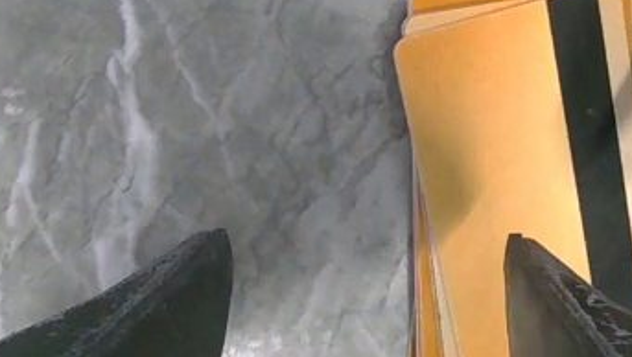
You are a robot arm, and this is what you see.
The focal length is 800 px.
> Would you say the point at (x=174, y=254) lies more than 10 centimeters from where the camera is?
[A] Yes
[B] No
A
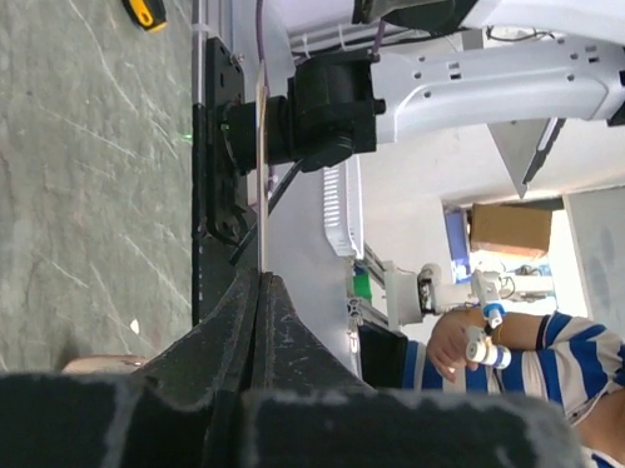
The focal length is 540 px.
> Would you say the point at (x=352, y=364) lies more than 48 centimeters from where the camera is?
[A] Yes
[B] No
A
